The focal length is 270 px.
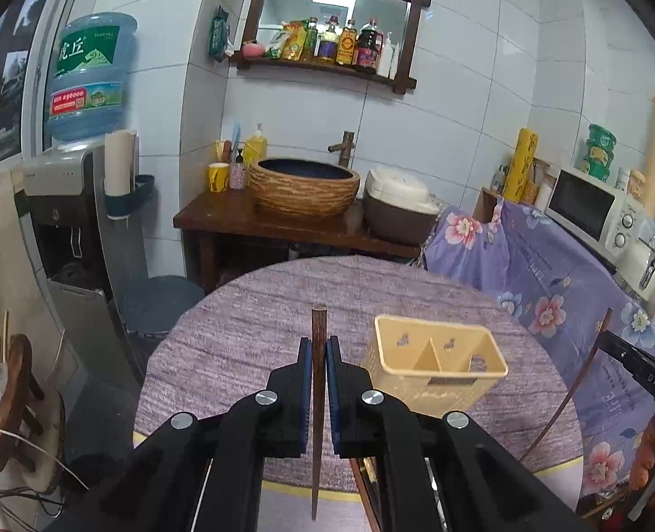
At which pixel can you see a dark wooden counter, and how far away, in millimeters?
[274, 226], 786 millimeters

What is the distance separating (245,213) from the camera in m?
0.84

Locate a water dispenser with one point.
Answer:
[78,208]

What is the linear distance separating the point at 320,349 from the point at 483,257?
888 millimetres

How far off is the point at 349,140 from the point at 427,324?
93.7 cm

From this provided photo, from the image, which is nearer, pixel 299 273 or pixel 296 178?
pixel 299 273

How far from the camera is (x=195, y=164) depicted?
33.17 inches

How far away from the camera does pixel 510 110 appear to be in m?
0.99

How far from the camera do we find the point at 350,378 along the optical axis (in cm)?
9.0

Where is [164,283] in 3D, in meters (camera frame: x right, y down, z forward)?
(-0.586, 0.059, 0.857)

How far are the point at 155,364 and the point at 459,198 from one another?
55.04 inches

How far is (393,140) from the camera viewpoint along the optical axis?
110.2cm

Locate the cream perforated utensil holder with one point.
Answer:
[439,360]

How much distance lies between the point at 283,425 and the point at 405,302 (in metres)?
0.52

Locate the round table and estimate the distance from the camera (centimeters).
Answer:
(239, 333), 40.9 centimeters

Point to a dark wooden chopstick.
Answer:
[317,329]

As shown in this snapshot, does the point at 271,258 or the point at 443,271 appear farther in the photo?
the point at 271,258

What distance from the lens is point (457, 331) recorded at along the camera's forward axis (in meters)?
0.28

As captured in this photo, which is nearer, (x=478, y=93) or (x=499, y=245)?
(x=499, y=245)

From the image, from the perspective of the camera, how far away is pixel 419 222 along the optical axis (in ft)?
2.56

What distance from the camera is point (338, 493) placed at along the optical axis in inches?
8.79

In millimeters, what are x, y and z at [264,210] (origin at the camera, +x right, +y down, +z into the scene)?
(-206, -183, 878)
